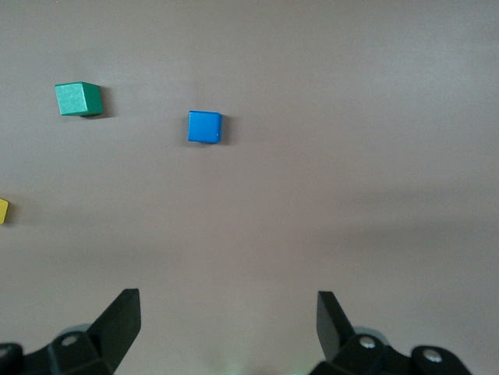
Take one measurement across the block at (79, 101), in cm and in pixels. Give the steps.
True span ≈ 5.4 cm
Opposite edges: (77, 82), (81, 116)
Span in the image = √((81 − 77)² + (116 − 82)²) = 34 px
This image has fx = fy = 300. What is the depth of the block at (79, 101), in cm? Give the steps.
Depth = focal length × true span ÷ span in the image = 300 × 5.4 ÷ 34 = 47.6 cm
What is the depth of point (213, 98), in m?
0.531
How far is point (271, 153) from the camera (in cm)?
54.5
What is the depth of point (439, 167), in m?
0.535
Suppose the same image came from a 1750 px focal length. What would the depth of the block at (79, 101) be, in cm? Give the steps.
Depth = focal length × true span ÷ span in the image = 1750 × 5.4 ÷ 34 = 277.9 cm
